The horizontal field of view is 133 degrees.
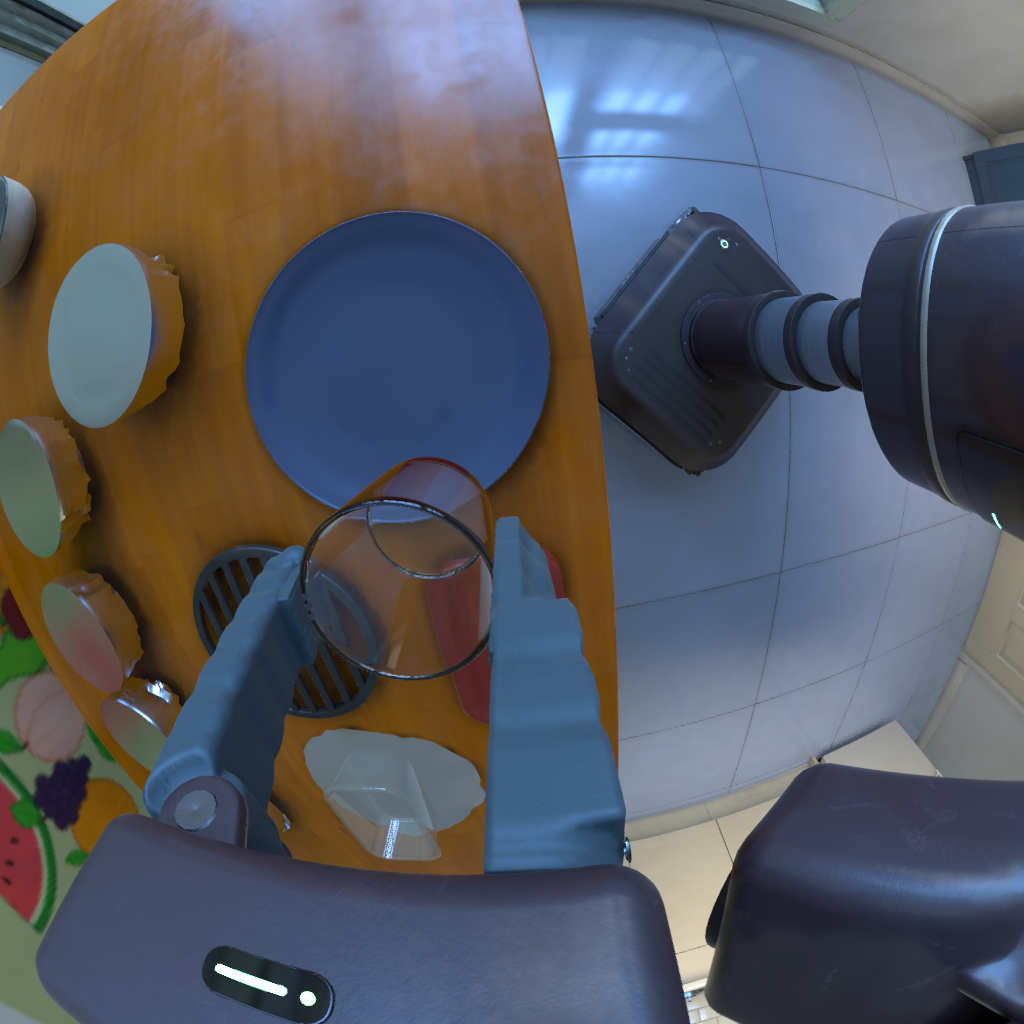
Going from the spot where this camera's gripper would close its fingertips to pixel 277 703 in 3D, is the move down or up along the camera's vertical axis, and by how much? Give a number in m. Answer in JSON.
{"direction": "down", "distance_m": 0.043}

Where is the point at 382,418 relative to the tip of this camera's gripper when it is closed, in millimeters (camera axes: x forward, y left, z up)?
(81, 79, 80)

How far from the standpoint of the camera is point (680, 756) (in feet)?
4.91

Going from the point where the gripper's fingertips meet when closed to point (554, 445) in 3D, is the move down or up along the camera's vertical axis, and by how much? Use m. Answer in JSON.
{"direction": "up", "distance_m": 0.064}

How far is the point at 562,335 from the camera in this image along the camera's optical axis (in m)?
0.27

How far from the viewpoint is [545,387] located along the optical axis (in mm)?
257

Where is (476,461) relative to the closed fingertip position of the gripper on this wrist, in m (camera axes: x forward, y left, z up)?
(0.087, 0.017, 0.052)

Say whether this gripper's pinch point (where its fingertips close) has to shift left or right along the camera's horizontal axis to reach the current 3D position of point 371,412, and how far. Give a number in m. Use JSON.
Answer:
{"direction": "left", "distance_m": 0.086}

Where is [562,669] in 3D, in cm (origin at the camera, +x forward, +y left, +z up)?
(8.9, -1.1, -3.4)

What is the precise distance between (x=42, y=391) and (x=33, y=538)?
147 mm

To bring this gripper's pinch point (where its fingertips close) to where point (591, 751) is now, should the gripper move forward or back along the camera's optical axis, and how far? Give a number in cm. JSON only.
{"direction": "back", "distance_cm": 12.6}

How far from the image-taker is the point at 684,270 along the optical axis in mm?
729

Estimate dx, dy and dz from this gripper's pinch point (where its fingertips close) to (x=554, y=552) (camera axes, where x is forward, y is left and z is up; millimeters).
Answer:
(125, -36, -10)

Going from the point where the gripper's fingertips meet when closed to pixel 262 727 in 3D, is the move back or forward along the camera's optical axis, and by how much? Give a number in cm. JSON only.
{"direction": "back", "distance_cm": 8.9}

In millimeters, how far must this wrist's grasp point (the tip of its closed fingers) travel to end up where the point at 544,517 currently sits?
120

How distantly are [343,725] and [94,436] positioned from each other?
36.9 cm

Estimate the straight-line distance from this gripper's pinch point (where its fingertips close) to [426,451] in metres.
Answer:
0.12

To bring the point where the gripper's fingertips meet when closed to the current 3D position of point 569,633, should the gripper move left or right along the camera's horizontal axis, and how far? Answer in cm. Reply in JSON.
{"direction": "right", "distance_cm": 1.9}

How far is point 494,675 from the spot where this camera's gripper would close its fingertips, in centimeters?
10.4

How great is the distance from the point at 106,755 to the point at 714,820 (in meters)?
2.15
